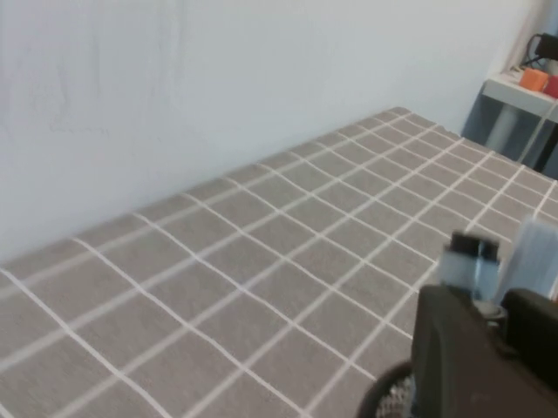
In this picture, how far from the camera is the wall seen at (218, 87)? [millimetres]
382 millimetres.

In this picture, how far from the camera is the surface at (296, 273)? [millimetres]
348 millimetres.

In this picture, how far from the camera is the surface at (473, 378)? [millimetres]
75 millimetres.

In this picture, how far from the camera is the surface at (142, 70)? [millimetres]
317 millimetres.

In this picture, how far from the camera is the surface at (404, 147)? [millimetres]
579 millimetres.

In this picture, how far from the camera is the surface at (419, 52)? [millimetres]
671 millimetres.

